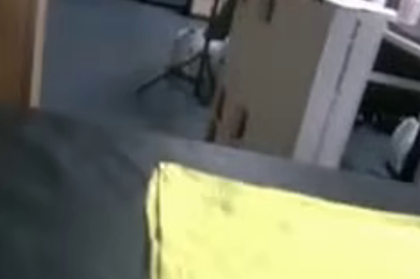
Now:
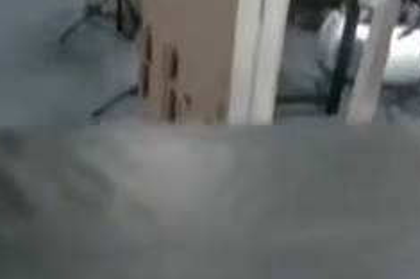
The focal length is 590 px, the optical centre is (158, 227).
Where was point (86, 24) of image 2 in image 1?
[166, 81]
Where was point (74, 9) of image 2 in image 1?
[156, 66]
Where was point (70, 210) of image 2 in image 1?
[104, 194]
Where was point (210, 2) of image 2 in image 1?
[289, 69]
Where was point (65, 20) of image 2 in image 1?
[145, 75]
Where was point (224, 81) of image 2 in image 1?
[288, 146]
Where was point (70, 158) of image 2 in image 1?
[117, 151]
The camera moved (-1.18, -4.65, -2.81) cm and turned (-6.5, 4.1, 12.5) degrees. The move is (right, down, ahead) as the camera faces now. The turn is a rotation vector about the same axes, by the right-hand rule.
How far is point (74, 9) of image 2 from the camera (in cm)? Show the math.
Same point in image 1: (156, 66)
Lens distortion: small
Without the rotation = (156, 66) rotated by (6.5, -4.1, -12.5) degrees = (69, 0)
Shift in y = 0 - 9 = -9 px, too small to triangulate
Estimated depth ≈ 367.3 cm
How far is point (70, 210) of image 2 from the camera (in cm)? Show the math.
Same point in image 1: (104, 194)
Lens distortion: small
Without the rotation = (104, 194) rotated by (6.5, -4.1, -12.5) degrees = (47, 143)
Shift in y = 143 - 210 = -67 px
Pixels from centre = 143 - 227 = -84 px
Depth = (focal length · move down - pixels from centre · move ahead) / shift = (590 · (-4.65) - (-84) · (-2.81)) / (-67) = (-2743.5 - 236.04) / (-67) = -2979.54 / (-67) = 44.5 cm
